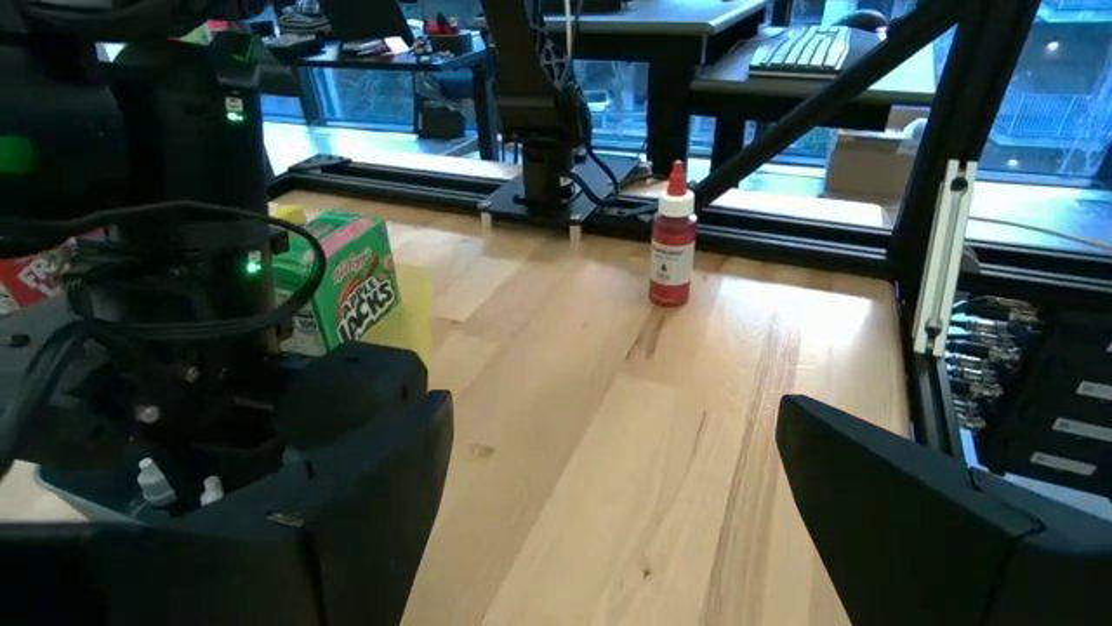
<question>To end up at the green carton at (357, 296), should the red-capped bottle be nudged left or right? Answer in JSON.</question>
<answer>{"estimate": "left"}</answer>
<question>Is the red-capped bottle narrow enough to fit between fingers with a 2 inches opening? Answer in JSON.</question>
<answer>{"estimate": true}</answer>
